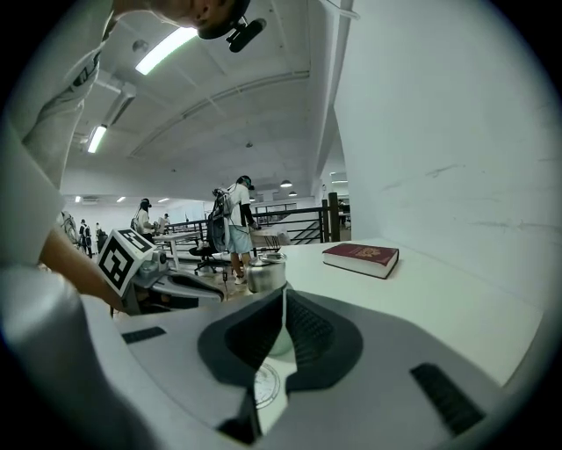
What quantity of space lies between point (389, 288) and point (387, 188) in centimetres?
57.1

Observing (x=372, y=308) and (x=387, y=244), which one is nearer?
(x=372, y=308)

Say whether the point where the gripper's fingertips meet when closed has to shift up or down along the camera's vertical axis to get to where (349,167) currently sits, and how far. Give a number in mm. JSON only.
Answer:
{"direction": "up", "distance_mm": 598}

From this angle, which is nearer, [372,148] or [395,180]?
[395,180]

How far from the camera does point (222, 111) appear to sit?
7.646 ft

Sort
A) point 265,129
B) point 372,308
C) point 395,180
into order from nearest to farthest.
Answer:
point 372,308, point 395,180, point 265,129

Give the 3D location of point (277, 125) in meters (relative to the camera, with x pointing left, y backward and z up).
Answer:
(0.178, -3.222, 2.802)

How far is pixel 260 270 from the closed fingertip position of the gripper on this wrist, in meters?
0.040

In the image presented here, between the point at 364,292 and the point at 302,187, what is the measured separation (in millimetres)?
5054

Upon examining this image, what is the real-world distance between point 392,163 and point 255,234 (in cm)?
194.3

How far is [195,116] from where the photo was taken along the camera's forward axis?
2.208 m

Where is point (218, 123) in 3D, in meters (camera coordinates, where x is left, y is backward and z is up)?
(1.688, -2.700, 2.591)

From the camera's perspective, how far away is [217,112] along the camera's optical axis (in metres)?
2.313

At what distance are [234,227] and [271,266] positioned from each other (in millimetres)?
1693

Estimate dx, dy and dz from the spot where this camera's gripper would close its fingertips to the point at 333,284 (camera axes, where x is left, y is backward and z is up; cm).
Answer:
(-13.5, -21.2, -10.3)

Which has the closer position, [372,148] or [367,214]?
[372,148]

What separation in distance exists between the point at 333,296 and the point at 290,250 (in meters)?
0.422

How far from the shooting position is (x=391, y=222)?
1.926 ft

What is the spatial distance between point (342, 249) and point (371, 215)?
539mm

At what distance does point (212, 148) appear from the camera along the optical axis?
367.6cm

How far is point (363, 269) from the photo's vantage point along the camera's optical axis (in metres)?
0.336

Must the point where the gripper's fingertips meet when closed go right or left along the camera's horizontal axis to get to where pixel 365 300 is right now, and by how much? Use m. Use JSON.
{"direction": "right", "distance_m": 0.178}

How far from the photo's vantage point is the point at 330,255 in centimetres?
43.2

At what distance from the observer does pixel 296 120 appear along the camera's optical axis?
10.222 ft

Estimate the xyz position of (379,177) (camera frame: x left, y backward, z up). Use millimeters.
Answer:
(-552, -646, 275)

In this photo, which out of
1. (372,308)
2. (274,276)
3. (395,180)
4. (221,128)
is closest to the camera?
(274,276)

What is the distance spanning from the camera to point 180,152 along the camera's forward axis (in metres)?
3.378
